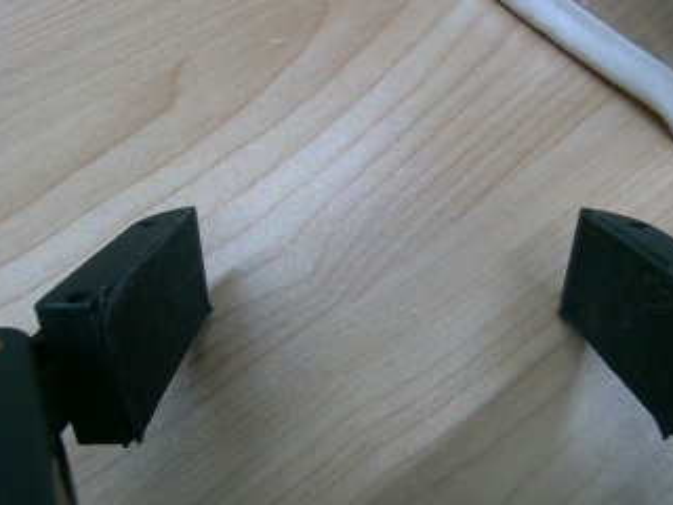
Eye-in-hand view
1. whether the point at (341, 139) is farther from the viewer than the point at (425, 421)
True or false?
True.
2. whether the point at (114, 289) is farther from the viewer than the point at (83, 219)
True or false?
False.
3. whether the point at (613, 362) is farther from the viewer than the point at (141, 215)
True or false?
False.
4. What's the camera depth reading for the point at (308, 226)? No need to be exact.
About 0.11 m.
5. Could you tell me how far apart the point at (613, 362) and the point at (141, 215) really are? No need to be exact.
About 0.11 m.
